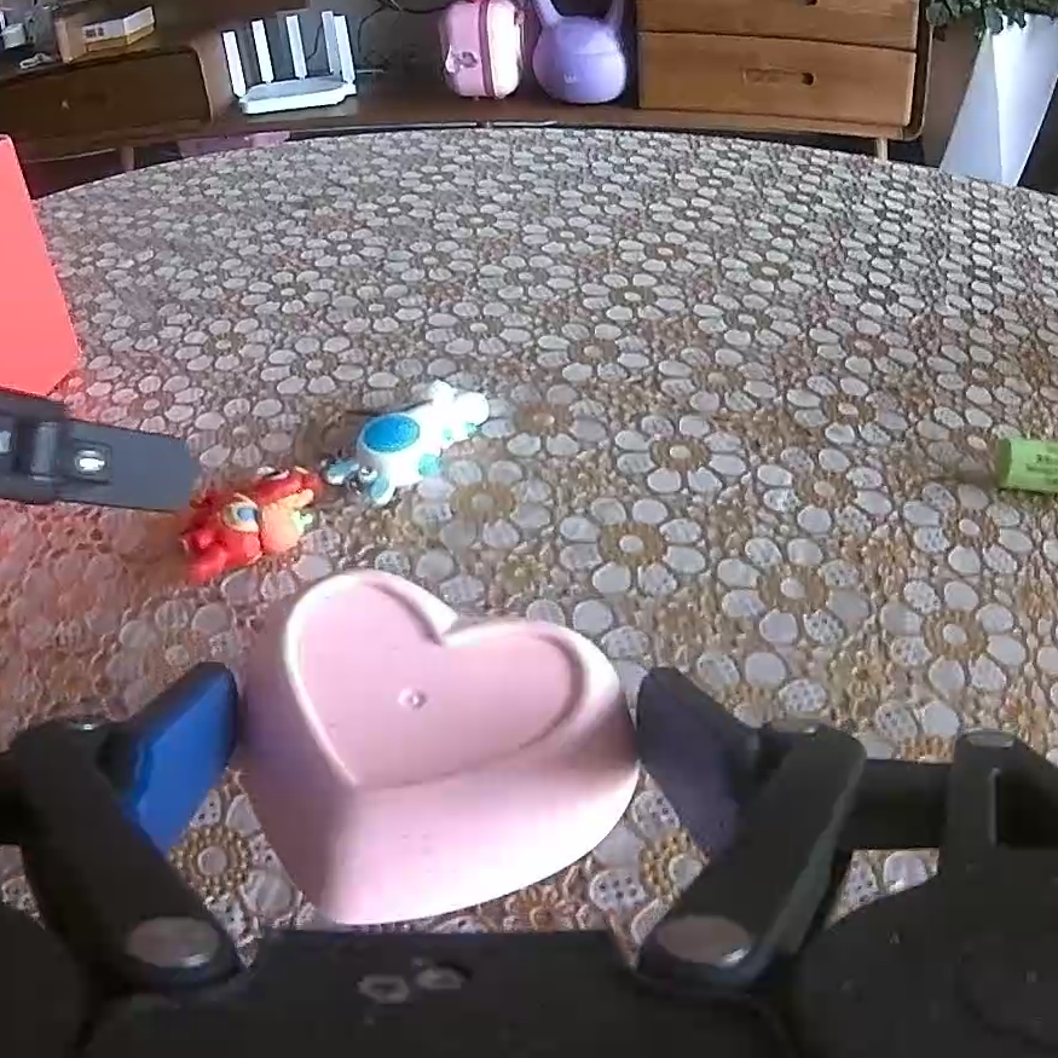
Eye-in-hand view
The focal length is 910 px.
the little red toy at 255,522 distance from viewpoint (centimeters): 26
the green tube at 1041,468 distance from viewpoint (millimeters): 243
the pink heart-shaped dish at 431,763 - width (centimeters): 6
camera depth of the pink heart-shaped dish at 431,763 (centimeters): 11
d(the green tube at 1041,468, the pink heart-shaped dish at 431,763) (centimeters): 24
